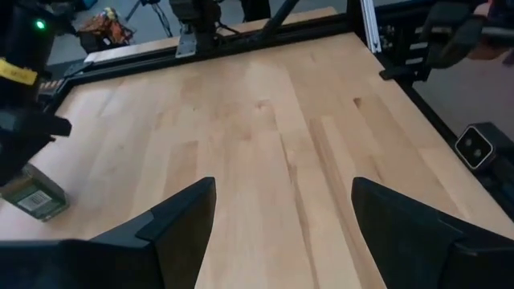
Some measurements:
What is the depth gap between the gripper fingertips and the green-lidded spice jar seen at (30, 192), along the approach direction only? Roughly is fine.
~21 cm
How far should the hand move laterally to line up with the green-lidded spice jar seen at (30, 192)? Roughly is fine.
left: 32 cm
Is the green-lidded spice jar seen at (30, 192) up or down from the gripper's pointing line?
down
